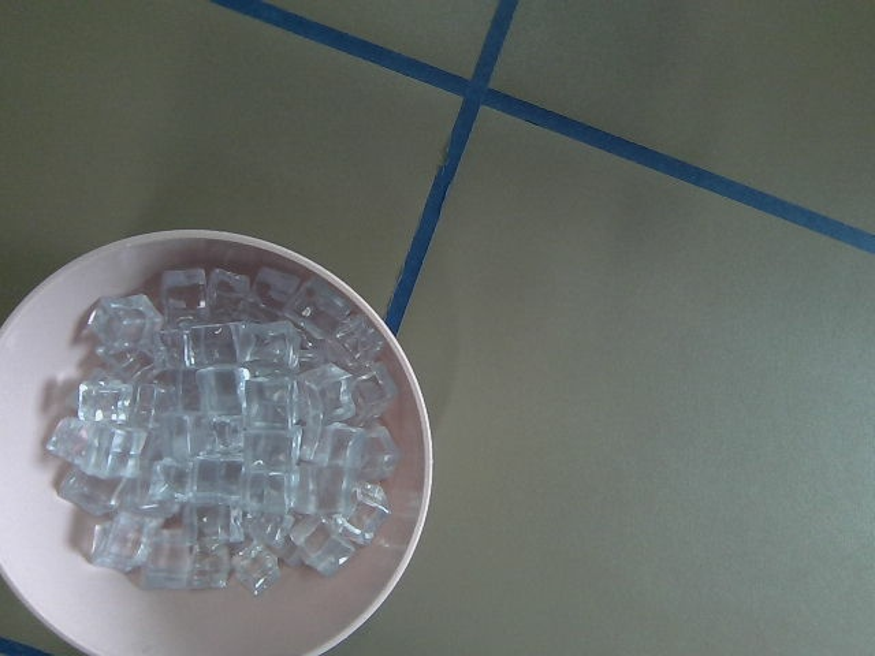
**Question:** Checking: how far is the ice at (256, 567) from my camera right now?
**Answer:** 33 cm.

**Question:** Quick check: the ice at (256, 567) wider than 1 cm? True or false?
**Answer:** True.

